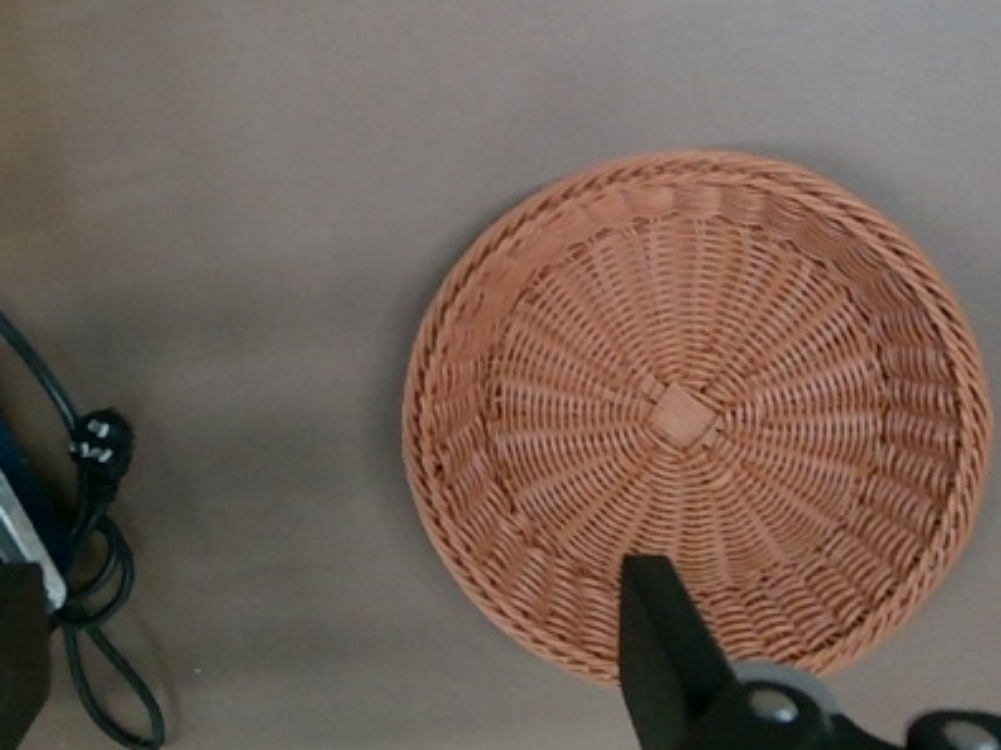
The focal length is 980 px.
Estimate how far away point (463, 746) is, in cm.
60.9
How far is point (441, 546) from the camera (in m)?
0.526
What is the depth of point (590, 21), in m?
0.524
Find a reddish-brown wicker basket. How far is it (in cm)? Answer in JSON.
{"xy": [696, 359], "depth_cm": 53.6}
